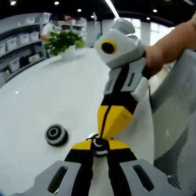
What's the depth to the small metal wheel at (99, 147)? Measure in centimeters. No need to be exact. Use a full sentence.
Relative to the camera, the small metal wheel at (99, 147) sits at a depth of 11 centimeters.
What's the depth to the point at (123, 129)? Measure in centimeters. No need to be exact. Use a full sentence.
Relative to the camera, the point at (123, 129) sits at a depth of 16 centimeters.
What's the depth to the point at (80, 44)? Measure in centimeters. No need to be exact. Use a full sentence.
Relative to the camera, the point at (80, 44) sits at a depth of 65 centimeters.
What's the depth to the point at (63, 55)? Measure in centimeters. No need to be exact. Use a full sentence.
Relative to the camera, the point at (63, 55) sits at a depth of 67 centimeters.
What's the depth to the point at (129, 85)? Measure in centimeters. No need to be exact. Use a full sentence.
Relative to the camera, the point at (129, 85) sits at a depth of 11 centimeters.
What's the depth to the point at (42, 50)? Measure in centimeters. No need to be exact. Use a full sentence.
Relative to the camera, the point at (42, 50) sits at a depth of 205 centimeters.
